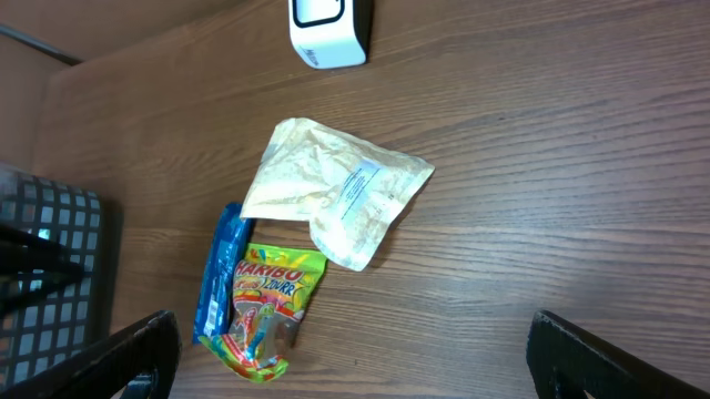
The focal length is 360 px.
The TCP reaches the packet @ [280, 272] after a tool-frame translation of 3.5 inches left, 7.6 inches down and 11.3 inches forward.
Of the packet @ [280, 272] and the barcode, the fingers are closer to the packet.
